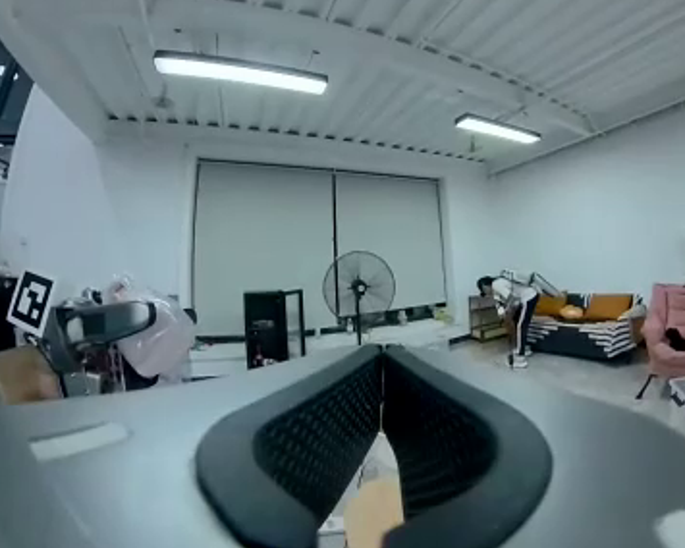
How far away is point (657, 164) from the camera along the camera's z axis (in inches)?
80.00

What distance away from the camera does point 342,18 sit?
1.495 m

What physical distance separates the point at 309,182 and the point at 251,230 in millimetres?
993

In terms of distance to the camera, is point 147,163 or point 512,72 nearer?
point 512,72

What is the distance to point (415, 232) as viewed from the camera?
429.5cm

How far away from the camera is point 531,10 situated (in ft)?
3.891

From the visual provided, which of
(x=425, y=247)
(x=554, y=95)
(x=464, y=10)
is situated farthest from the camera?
(x=425, y=247)

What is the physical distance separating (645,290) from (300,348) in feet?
13.524

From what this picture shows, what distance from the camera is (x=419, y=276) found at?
4320 mm

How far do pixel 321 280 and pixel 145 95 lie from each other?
2.923m

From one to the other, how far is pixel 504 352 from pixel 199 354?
3689 millimetres

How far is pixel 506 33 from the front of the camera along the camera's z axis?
1456mm

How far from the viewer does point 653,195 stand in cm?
215.3

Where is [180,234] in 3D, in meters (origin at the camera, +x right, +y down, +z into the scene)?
(-1.900, -0.397, 3.265)

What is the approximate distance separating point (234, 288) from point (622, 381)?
4214 mm

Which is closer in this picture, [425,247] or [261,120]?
[261,120]

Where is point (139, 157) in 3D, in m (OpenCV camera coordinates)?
(-2.474, -1.261, 3.032)

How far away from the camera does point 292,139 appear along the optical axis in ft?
11.388

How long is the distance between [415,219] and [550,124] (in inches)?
93.05

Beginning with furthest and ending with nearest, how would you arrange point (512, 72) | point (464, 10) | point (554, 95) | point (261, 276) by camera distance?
point (261, 276) > point (554, 95) > point (512, 72) > point (464, 10)

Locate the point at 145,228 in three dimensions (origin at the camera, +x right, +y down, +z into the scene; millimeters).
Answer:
(-2297, -432, 3138)

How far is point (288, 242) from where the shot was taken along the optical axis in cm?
375.4

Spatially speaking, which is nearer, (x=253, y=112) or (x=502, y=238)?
(x=253, y=112)
